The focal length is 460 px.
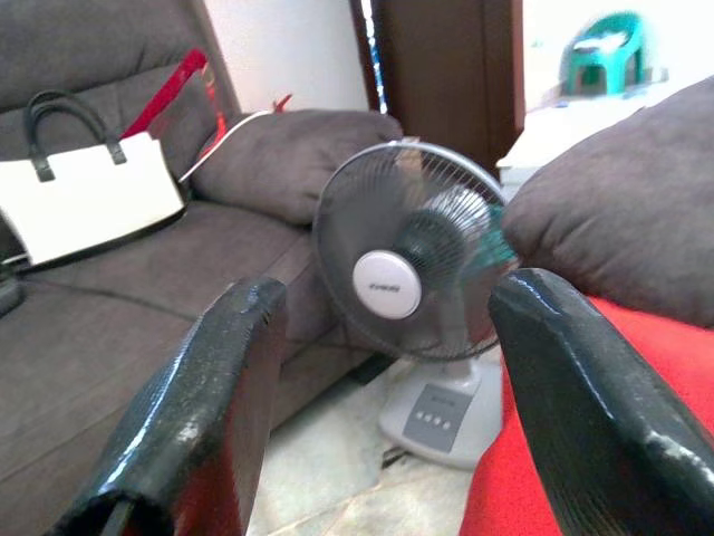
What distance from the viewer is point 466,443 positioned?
2.579 ft

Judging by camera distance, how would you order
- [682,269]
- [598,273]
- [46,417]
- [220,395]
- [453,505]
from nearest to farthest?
[220,395] < [682,269] < [598,273] < [46,417] < [453,505]

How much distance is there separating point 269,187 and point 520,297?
2.542 feet

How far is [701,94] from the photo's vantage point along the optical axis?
55.0 centimetres

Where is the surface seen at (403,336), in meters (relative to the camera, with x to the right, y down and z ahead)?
(0.067, 0.107, 0.668)

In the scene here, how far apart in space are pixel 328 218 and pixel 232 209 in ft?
1.01

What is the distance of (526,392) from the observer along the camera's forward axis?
87 mm

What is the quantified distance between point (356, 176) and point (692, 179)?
1.330ft

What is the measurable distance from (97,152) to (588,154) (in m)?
0.87

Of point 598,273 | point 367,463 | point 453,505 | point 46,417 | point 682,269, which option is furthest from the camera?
point 367,463

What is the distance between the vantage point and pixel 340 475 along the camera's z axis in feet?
2.77

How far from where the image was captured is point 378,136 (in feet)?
2.67

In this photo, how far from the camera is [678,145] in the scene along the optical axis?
0.41 metres

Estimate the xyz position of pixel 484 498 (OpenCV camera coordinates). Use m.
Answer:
(0.111, 0.205, 0.390)

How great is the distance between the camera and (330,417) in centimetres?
96.8

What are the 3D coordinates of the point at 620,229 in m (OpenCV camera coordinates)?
(0.212, -0.028, 0.360)

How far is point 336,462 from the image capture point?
87.1 cm

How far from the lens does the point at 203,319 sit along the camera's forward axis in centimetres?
7.5

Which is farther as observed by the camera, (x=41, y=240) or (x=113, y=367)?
(x=41, y=240)

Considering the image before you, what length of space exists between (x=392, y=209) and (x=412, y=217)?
0.100 feet

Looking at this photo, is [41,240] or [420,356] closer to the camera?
[420,356]

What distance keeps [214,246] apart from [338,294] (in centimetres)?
24.1
